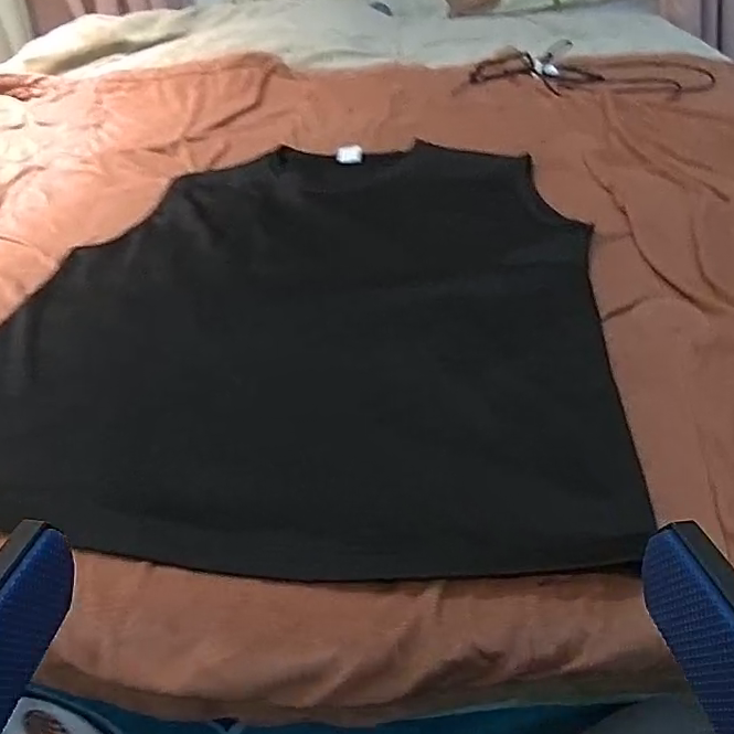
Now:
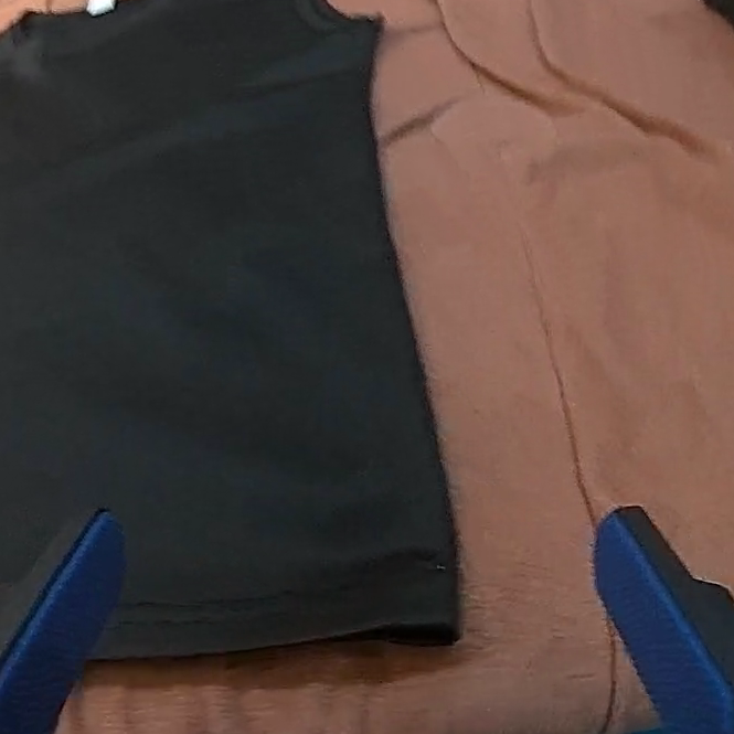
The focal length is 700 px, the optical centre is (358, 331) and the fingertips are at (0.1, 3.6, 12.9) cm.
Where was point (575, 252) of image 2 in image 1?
[717, 400]
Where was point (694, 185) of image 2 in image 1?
out of view
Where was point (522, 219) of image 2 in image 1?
[688, 378]
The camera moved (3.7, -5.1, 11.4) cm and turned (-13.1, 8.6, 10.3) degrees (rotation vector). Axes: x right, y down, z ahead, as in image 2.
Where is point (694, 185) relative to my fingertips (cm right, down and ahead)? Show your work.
In image 1: out of view, so can't triangulate
Estimated depth: about 24.3 cm
Right of the camera: about 13.0 cm
Down from the camera: about -5.6 cm
From the fingertips = (right, down, depth) - fingertips = (13.0, -5.6, 24.3) - (0.1, 3.6, 12.9) = (12.9, -9.2, 11.4) cm
Would closing now pinch that exact spot? no
